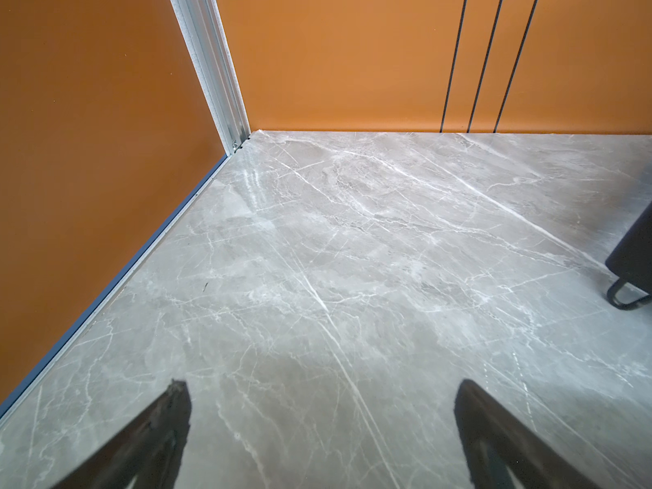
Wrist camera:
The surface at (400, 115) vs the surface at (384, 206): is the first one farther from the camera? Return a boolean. True
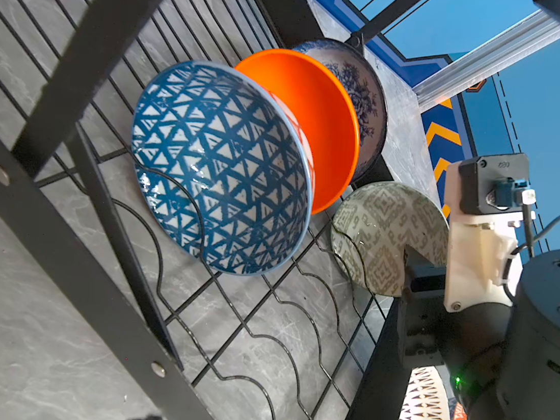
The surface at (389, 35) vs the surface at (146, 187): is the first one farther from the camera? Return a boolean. True
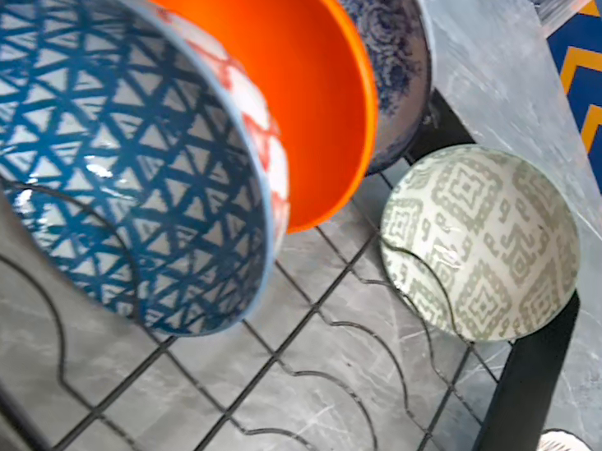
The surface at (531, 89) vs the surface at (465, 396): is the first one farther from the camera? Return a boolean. True
